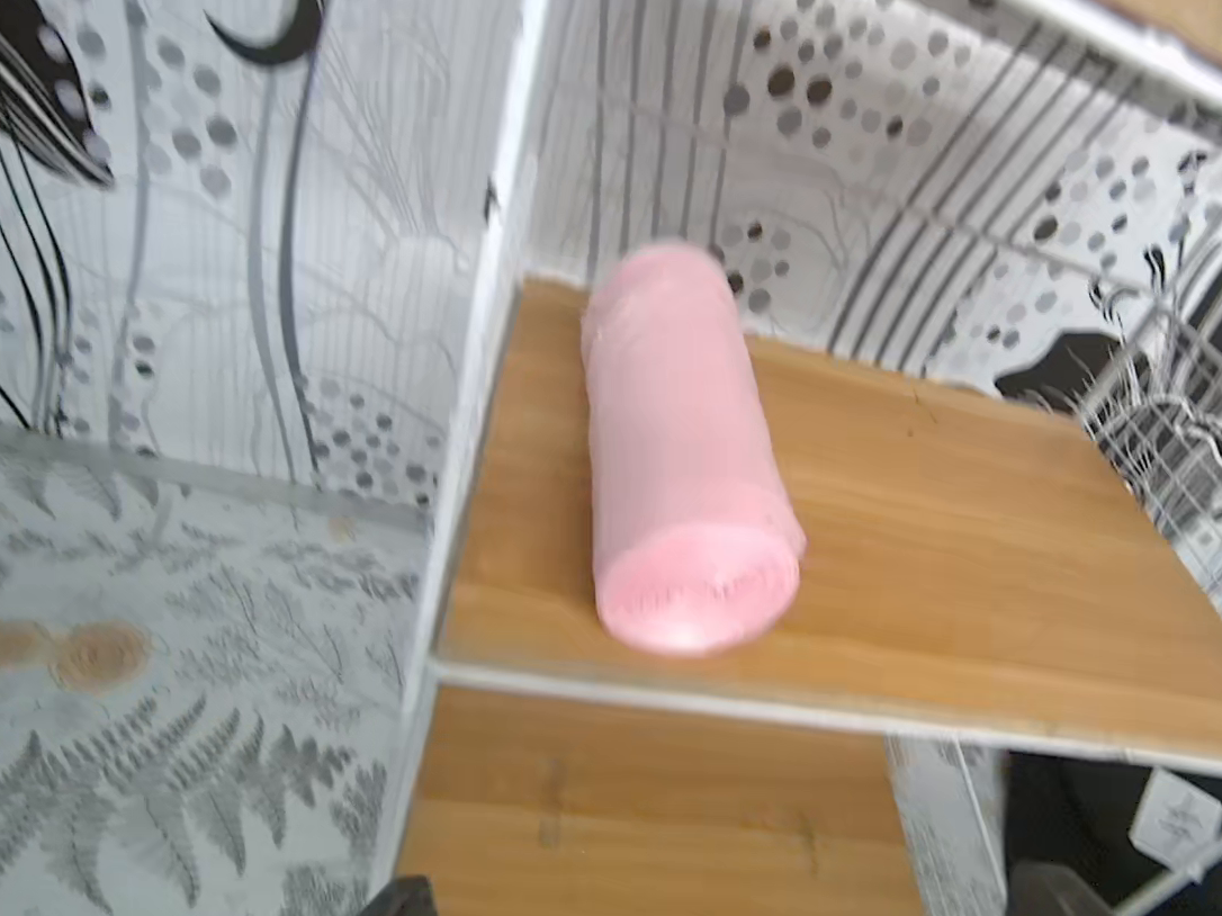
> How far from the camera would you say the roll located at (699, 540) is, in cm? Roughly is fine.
19
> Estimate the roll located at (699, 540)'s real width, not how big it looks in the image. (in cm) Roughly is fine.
5
